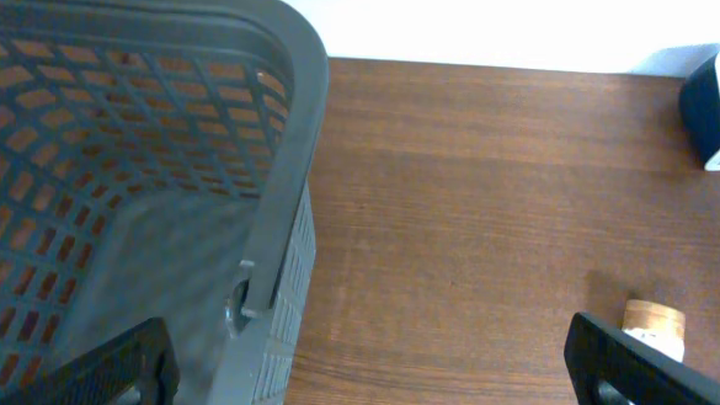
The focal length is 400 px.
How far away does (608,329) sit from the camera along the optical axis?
0.079 metres

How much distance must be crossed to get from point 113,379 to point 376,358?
1.170 ft

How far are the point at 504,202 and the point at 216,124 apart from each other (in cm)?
32.6

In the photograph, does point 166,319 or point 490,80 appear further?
point 490,80

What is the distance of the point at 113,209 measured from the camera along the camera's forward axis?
1.504 ft

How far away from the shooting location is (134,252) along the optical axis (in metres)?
0.456

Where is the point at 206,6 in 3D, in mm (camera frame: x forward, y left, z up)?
(223, 86, 110)

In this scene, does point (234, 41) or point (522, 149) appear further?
point (522, 149)

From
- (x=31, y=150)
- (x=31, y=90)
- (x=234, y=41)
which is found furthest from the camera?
(x=31, y=150)

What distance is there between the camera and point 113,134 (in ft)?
1.246

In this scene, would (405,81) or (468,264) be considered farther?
(405,81)

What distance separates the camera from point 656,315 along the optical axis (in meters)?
0.365

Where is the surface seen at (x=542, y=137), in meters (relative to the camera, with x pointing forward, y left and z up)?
(0.501, -0.233, 0.083)

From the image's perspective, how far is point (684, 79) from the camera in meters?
0.522

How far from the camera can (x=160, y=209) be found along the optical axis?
18.71 inches

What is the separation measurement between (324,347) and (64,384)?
366 millimetres

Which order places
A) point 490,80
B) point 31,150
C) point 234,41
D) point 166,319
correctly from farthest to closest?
point 490,80
point 166,319
point 31,150
point 234,41

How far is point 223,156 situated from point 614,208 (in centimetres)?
43.7

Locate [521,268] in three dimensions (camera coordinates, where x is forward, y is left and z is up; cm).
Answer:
(43.5, -17.8, -7.3)

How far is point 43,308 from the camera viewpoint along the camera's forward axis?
0.380 m

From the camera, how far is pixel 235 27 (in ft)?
0.739

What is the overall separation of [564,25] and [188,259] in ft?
1.717

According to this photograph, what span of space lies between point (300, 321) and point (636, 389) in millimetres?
390
